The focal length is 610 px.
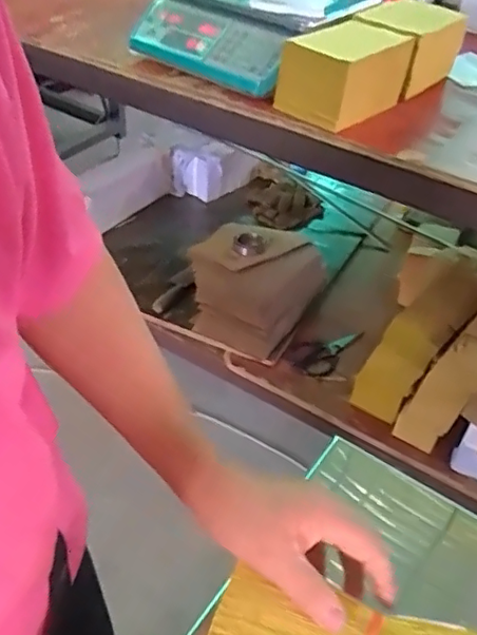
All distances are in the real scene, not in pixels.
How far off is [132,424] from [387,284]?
43.40 inches

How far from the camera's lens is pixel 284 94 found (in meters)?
0.871

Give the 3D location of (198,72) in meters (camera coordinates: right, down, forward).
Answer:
(-0.061, -0.376, 0.939)

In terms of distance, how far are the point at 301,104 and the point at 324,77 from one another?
49 millimetres

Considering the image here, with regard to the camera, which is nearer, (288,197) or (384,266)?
(384,266)

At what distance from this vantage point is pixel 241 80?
0.894 m

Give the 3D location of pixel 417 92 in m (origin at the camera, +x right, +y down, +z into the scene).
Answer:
(0.272, -0.343, 0.944)

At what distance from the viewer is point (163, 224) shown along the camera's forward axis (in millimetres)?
1708

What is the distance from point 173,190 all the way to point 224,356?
0.656m

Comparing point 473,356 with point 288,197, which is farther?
point 288,197

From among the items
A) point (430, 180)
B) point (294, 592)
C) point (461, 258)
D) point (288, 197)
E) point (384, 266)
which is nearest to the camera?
point (294, 592)

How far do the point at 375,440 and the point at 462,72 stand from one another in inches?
26.16

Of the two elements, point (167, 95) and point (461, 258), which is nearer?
point (167, 95)

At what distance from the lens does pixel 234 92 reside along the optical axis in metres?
0.892

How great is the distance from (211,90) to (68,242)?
2.102ft

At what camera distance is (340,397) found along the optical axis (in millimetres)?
1186

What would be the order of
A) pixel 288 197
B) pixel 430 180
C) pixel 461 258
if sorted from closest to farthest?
1. pixel 430 180
2. pixel 461 258
3. pixel 288 197

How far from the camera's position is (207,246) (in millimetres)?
1335

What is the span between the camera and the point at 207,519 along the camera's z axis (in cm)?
39.9

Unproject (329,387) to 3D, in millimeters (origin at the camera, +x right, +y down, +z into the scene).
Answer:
(178, 137, 1195)

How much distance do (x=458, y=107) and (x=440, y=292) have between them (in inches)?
13.29

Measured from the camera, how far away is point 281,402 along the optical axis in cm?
123.0

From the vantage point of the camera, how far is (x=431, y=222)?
55.25 inches
